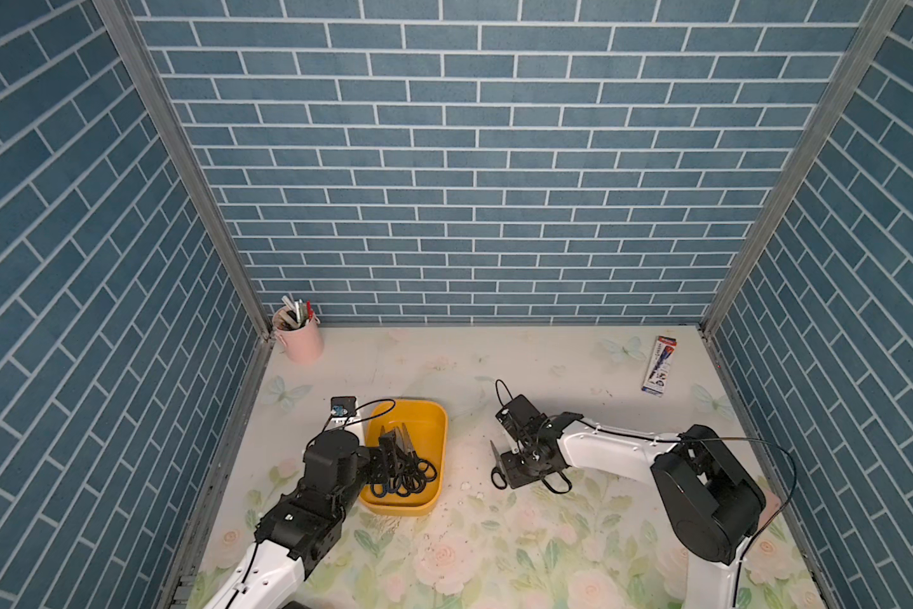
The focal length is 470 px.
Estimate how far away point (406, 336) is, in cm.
122.7
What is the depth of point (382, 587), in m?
0.83
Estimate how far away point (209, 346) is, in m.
1.02
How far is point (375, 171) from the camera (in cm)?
94.5
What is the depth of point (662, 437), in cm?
56.8
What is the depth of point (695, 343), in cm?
121.6
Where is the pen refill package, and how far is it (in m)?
(655, 381), 1.104 m
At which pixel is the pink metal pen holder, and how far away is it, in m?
(307, 344), 1.102 m
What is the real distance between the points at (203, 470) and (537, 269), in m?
0.88
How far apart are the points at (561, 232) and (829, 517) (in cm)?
76.5
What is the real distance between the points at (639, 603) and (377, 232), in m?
0.91
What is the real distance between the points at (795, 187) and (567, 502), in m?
0.79
